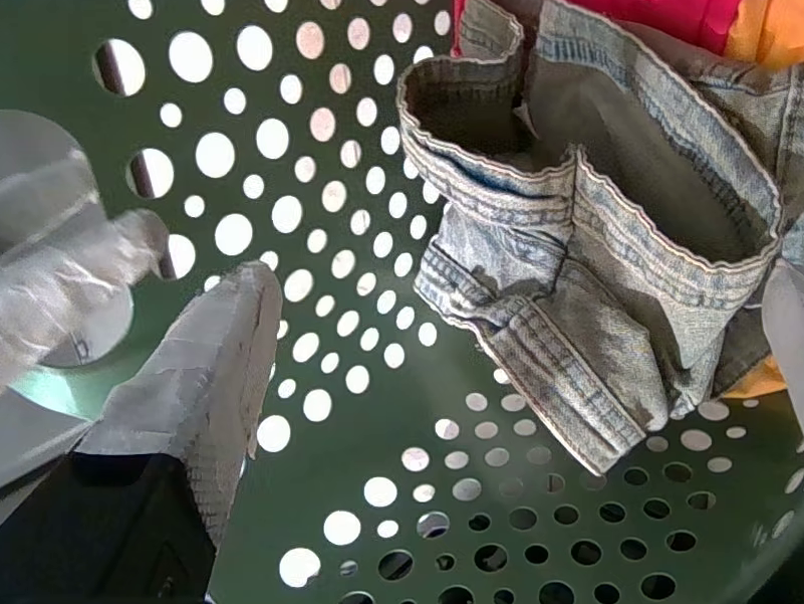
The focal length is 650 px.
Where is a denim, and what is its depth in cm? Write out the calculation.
Position in the image: (639, 164)
Edges: (580, 460), (665, 36)
Size in the image = √((665 − 580)² + (460 − 36)²) = 432 px
Actual size ≈ 17.1 cm
Depth = focal length × actual size ÷ size in the image = 650 × 17.1 ÷ 432 = 25.7 cm
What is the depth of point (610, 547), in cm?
31.0
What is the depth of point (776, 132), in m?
0.233
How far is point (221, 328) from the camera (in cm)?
9.8
